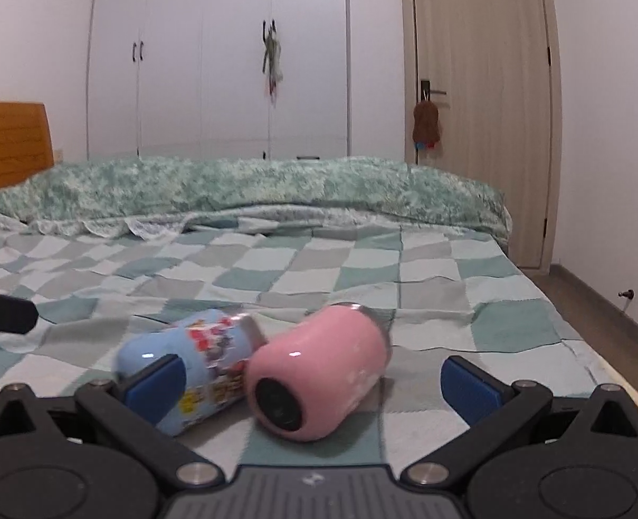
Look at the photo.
farther target (point (180, 239), point (370, 9)): Point (370, 9).
sensor-to-point (418, 325) distance: 0.438 meters.
3D dist point (44, 202) to point (316, 364): 1.293 meters.
